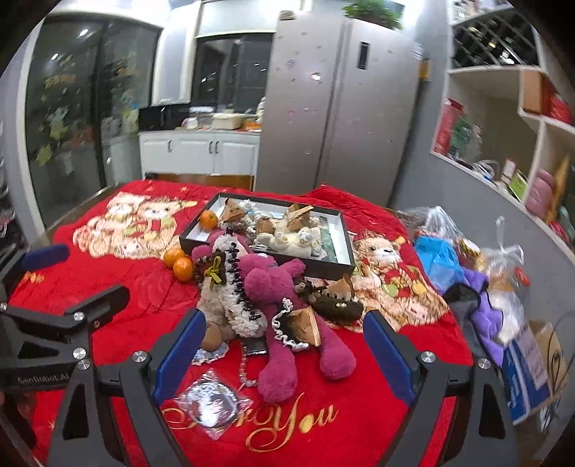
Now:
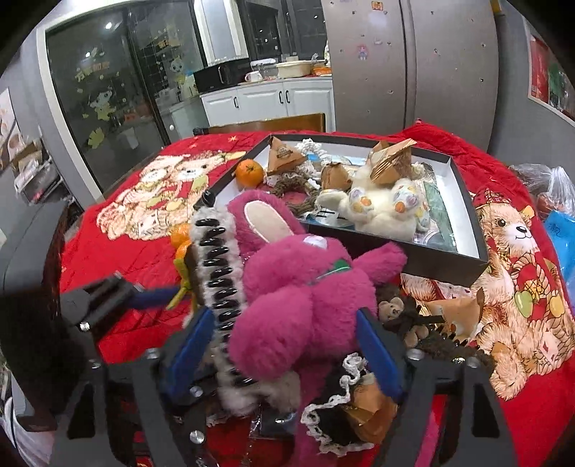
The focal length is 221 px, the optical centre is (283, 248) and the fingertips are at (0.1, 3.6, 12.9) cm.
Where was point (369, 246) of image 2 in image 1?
[286, 260]
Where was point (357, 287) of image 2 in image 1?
[284, 275]
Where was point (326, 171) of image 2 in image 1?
[259, 222]
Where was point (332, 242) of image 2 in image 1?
[270, 256]
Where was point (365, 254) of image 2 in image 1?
[284, 263]
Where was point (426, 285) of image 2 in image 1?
[319, 281]
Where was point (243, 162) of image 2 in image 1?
[205, 212]
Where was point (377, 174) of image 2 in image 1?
[290, 224]
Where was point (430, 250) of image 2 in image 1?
[318, 261]
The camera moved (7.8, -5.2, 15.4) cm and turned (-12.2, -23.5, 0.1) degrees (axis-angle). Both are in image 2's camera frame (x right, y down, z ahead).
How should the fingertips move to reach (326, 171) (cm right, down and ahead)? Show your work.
Match in image 1: (259, 222)
Lens distortion: too large to triangulate
Depth by eye ≈ 24.7 cm
Right of the camera ≈ 5.1 cm
Down from the camera ≈ -9.1 cm
Offset = (right, down, depth) − fingertips = (5.1, -9.1, 24.7) − (0.1, 3.6, 12.9) = (5.0, -12.7, 11.8) cm
Between the fingers? no
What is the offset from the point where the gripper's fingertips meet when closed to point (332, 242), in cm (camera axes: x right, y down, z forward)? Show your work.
Match in image 1: (270, 256)
Lens distortion: small
Corrected for the turn = (270, 256) rotated by (12.2, 23.5, -0.1) degrees = (365, 207)
Parallax in y = 207 − 242 = -35 px
Pixels from centre = 207 − 248 = -41 px
Depth = (focal length × move down − pixels from centre × move ahead) ÷ parallax = (221 × (-5.2) − (-41) × 15.4) ÷ (-35) = (-1149.2 − (-631.4)) ÷ (-35) = -517.8 ÷ (-35) = 14.8 cm
Right of the camera = (x − centre x) × depth ÷ focal length = (332 − 283) × 14.8 ÷ 221 = 3.3 cm
Down from the camera = (y − centre y) × depth ÷ focal length = (242 − 248) × 14.8 ÷ 221 = -0.4 cm
Offset = (right, down, depth) − fingertips = (3.3, -0.4, 14.8) − (0.1, 3.6, 12.9) = (3.2, -4.0, 1.9) cm
Between the fingers? no
